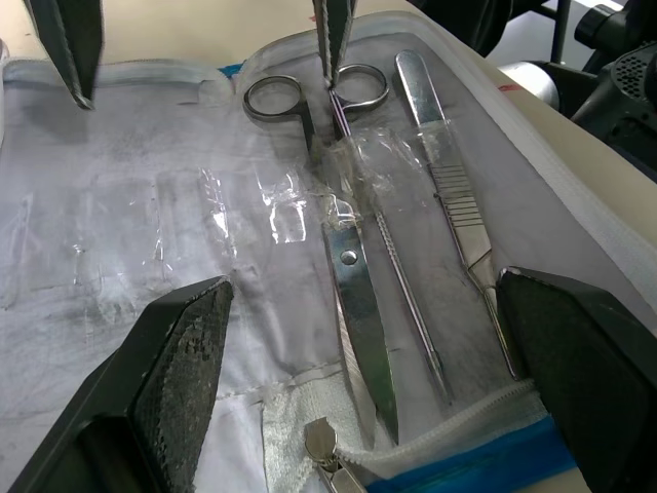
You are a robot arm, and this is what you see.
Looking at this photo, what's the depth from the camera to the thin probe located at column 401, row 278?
Approximately 10.2 centimetres
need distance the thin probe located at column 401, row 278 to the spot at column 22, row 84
Approximately 16.5 centimetres
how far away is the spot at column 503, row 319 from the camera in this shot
Approximately 9.5 centimetres
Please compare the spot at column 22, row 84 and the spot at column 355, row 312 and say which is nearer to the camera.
The spot at column 355, row 312
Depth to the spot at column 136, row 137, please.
Approximately 14.2 centimetres
